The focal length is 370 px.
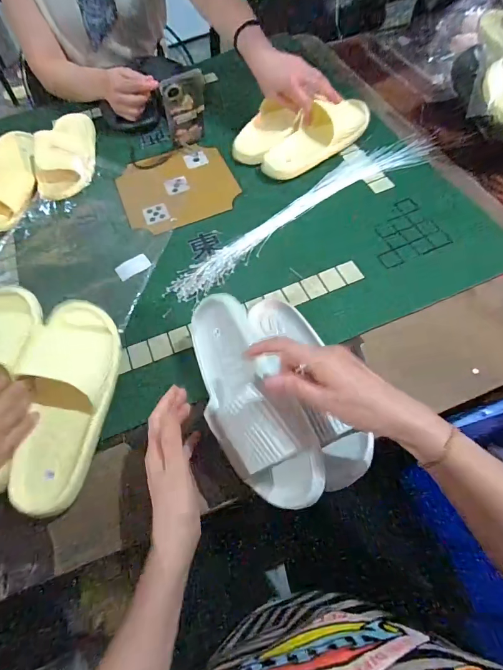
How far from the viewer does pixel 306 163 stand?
28.51 inches

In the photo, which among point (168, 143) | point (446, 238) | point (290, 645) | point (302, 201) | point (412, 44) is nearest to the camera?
point (290, 645)

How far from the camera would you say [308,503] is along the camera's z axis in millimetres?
365

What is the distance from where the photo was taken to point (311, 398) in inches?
12.68

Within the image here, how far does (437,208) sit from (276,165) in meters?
0.30

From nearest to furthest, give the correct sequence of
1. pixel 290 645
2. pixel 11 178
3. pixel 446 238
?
pixel 290 645, pixel 446 238, pixel 11 178

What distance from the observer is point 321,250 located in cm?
61.2

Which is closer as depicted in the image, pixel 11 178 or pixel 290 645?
pixel 290 645

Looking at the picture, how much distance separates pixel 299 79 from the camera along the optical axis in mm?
700

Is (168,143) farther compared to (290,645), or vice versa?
(168,143)

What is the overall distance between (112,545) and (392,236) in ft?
1.94

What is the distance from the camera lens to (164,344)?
55.2cm

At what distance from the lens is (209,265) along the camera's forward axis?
1.987 feet

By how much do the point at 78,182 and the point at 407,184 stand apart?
0.62 m

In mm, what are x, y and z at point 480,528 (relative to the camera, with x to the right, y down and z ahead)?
(192, 162, 312)

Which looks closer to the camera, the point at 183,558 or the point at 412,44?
the point at 183,558

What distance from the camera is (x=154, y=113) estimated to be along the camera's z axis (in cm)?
84.0

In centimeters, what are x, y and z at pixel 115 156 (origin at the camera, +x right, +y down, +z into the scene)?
(-28.7, -37.7, 79.2)

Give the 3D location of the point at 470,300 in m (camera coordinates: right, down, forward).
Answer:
(0.315, -0.050, 0.539)

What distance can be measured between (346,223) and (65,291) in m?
0.48

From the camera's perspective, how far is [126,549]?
17.58 inches

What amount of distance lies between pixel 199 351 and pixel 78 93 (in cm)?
91.2

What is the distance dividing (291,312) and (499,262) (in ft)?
1.04
